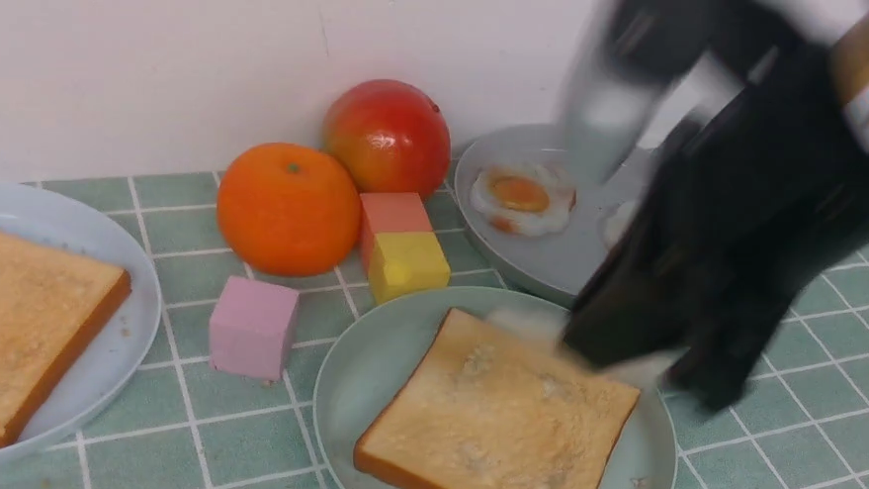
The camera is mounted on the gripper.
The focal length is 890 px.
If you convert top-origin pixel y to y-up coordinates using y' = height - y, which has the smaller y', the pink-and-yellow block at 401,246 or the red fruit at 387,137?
the pink-and-yellow block

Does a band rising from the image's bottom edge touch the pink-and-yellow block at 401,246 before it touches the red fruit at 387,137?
yes

